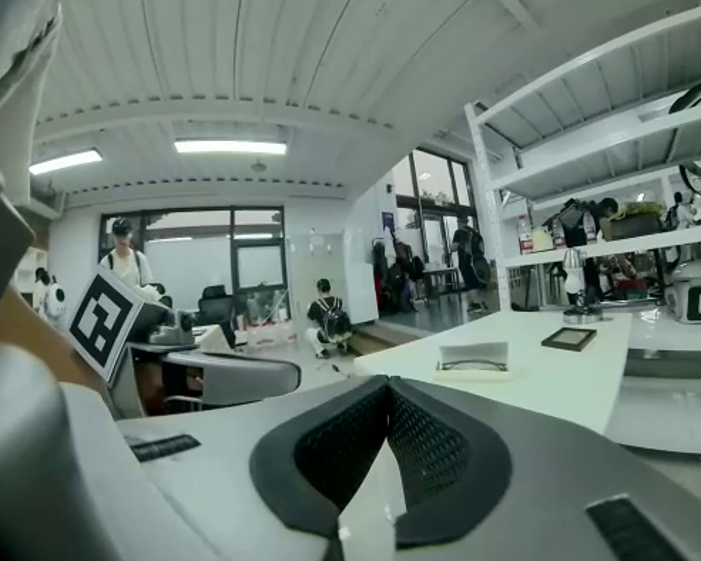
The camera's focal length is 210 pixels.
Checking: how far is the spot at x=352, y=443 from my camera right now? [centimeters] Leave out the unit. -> 7.7
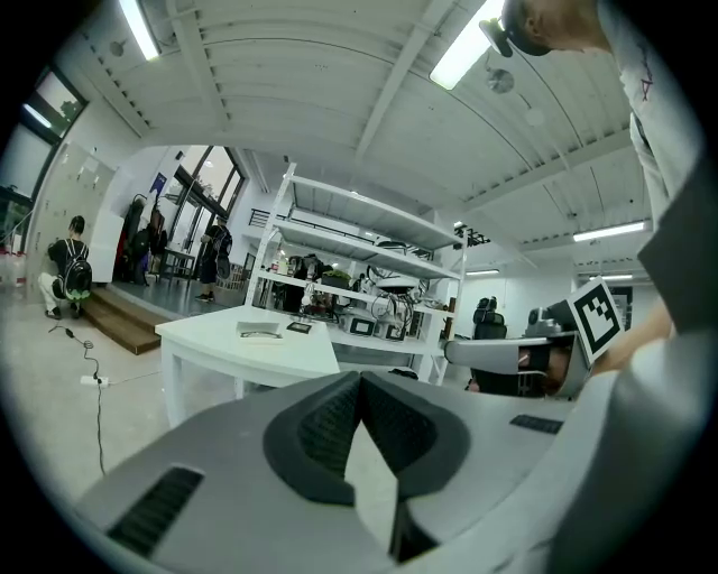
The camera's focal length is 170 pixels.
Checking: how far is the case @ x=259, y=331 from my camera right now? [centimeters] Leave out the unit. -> 56.0
